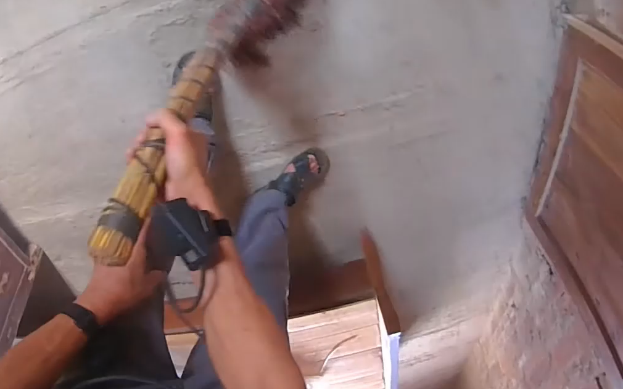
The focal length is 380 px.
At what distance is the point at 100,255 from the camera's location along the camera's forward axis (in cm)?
32.3

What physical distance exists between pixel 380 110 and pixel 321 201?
0.351 metres

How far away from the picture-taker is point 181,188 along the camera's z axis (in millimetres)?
391

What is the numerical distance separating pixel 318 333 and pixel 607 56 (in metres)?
1.219

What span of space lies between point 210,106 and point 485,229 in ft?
4.072

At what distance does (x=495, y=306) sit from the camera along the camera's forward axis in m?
2.000

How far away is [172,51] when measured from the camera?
0.817m

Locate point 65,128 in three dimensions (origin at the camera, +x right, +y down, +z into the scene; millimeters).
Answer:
(-685, -167, 889)

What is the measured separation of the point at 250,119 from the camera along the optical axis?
3.211 ft

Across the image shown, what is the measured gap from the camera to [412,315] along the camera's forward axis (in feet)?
6.263

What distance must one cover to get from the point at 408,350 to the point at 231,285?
2.217 m

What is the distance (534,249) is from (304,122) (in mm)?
1166

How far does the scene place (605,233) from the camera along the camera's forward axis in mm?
904

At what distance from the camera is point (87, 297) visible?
1.352 ft

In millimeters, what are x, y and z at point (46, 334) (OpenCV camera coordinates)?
(-304, 183, 350)

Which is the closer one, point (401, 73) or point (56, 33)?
point (56, 33)

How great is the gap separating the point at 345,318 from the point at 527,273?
0.950 metres

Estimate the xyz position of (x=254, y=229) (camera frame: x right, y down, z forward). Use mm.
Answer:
(-142, 88, 943)

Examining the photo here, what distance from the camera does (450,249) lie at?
1.560 metres
